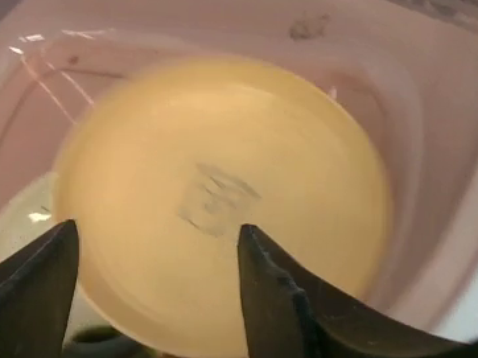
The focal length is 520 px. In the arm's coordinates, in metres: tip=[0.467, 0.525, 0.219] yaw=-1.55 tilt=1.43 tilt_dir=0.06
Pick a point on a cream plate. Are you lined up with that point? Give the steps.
Cream plate: at (12, 237)
Spot straight below the gripper: (235, 344)
Error right in the image ≈ -0.163 m
Error up in the image ≈ 0.091 m
Image right, in the arm's axes = (cos(yaw), sin(yaw)) = (cos(-1.55), sin(-1.55)) = (0.021, -1.000)
Image up, in the arm's axes = (-sin(yaw), cos(yaw)) = (1.000, 0.021)
Move = error right × image right + error up × image up = -0.163 × (0.021, -1.000) + 0.091 × (1.000, 0.021) = (0.088, 0.165) m
Goal = tip + move = (0.467, 0.525) + (0.088, 0.165) = (0.555, 0.690) m
Length of the move = √(0.088² + 0.165²) = 0.187 m
Lined up (within 0.02 m)? 0.187 ≥ 0.02, so no
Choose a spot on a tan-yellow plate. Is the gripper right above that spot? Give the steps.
Tan-yellow plate: at (225, 192)
Spot straight below the gripper: (235, 344)
Error right in the image ≈ -0.004 m
Error up in the image ≈ 0.093 m
Image right, in the arm's axes = (cos(yaw), sin(yaw)) = (cos(-1.55), sin(-1.55)) = (0.021, -1.000)
Image up, in the arm's axes = (-sin(yaw), cos(yaw)) = (1.000, 0.021)
Move = error right × image right + error up × image up = -0.004 × (0.021, -1.000) + 0.093 × (1.000, 0.021) = (0.093, 0.006) m
Goal = tip + move = (0.467, 0.525) + (0.093, 0.006) = (0.560, 0.531) m
Length of the move = √(0.093² + 0.006²) = 0.093 m
Lined up (within 0.02 m)? 0.093 ≥ 0.02, so no
